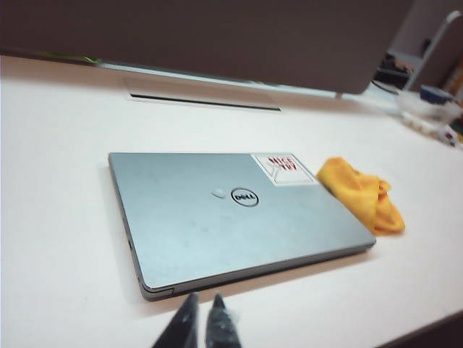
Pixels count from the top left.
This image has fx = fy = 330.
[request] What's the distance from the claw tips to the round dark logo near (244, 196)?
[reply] ~36.2 centimetres
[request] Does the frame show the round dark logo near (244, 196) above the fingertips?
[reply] yes
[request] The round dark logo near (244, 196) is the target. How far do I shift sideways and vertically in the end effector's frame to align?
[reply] right by 1.6 centimetres, then down by 16.8 centimetres
